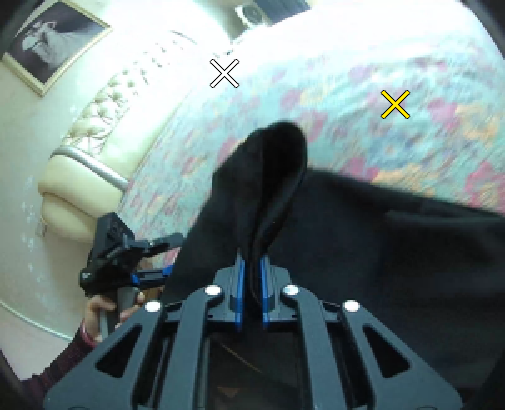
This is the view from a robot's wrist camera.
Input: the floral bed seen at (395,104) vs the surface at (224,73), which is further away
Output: surface at (224,73)
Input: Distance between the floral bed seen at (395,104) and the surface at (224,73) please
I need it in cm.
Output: 95.0
